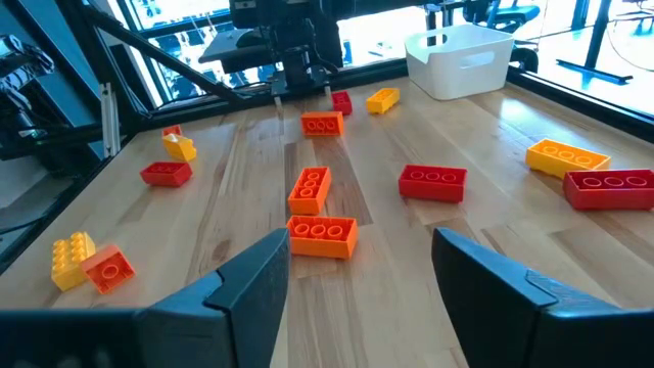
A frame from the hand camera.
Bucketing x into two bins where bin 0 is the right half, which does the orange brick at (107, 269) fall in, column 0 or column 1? column 1
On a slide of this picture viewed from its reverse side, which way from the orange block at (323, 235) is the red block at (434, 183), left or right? left
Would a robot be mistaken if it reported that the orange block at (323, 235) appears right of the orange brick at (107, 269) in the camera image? no
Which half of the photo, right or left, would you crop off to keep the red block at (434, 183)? left
